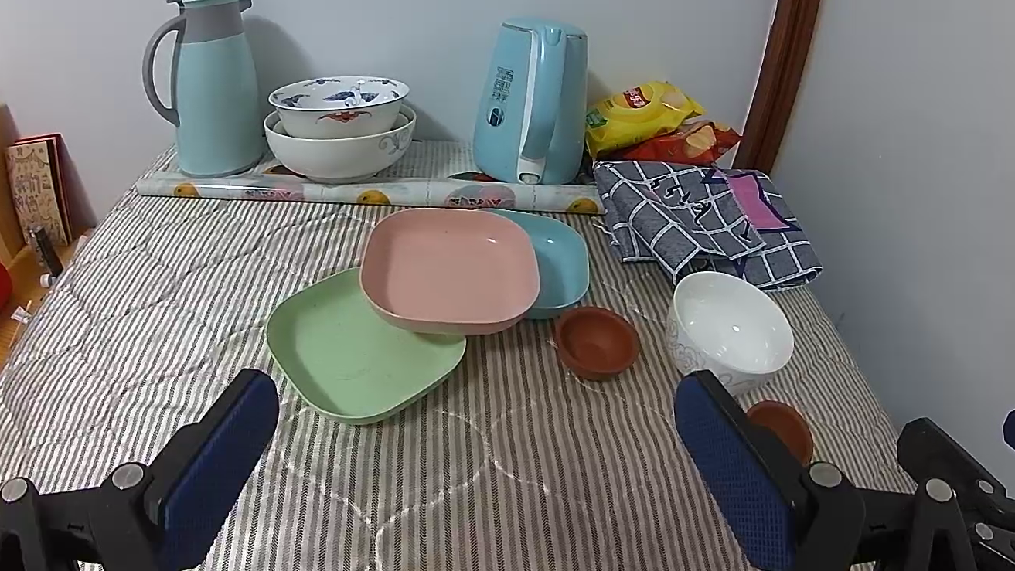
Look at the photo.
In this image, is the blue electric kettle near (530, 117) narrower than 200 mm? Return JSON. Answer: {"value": true}
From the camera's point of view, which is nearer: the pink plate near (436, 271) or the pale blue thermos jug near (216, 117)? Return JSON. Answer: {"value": "pink plate"}
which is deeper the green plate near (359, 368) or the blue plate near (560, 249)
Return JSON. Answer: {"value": "blue plate"}
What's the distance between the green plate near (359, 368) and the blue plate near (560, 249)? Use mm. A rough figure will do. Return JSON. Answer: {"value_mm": 242}
